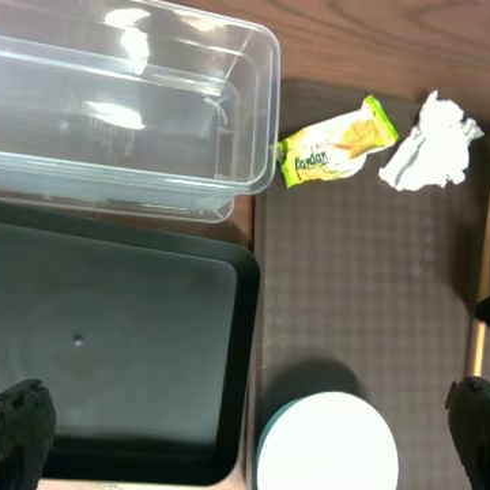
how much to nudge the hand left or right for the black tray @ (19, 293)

7 in left

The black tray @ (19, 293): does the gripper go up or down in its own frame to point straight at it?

down

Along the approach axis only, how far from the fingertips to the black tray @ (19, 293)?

9 in

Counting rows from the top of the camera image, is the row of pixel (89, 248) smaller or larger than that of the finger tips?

smaller

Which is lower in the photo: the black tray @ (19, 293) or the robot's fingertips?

the robot's fingertips

